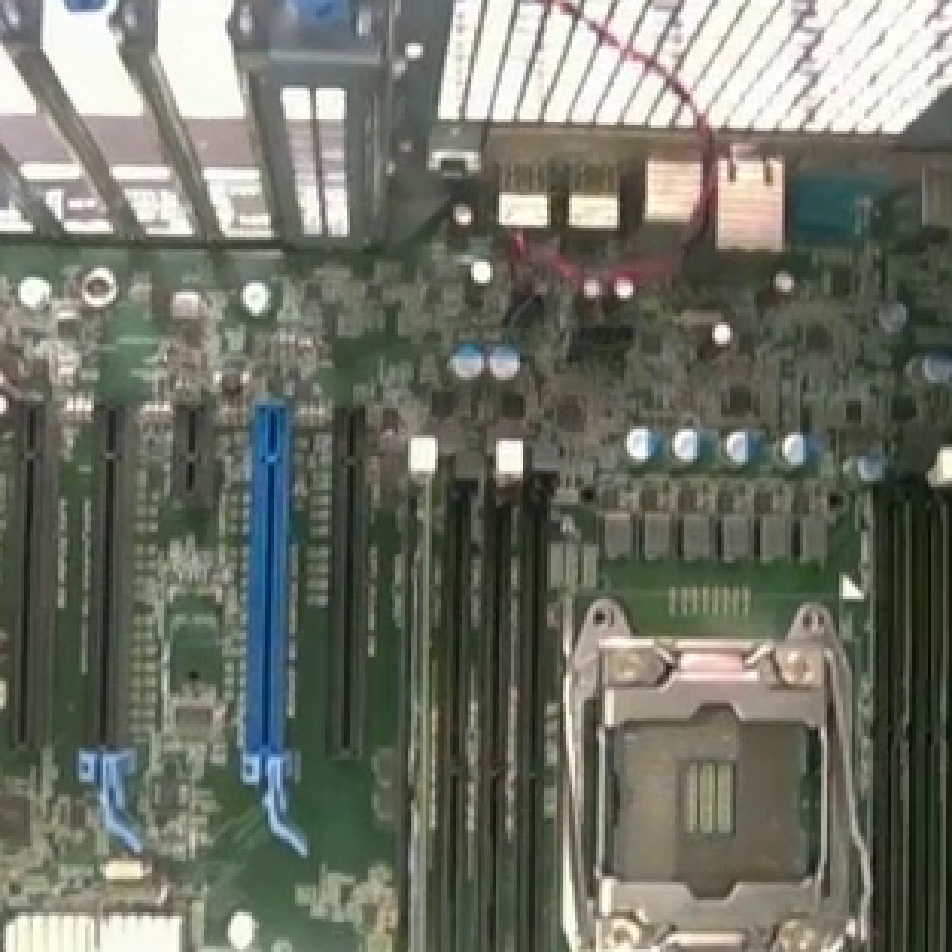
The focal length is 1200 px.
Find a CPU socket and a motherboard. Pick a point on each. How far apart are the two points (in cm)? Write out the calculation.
CPU socket: pixel (710, 746), depth ≈ 31.3 cm
Motherboard: pixel (357, 640), depth ≈ 31.3 cm
Gap across the image ≈ 9.6 cm
Depth gap = 31.3 - 31.3 = 0.0 cm
Distance = √(gap across the image² + depth gap²) = √(9.6² + 0.0²) = 9.6 cm
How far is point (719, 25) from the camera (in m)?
0.236
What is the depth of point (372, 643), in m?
0.314
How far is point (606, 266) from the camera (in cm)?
32.0
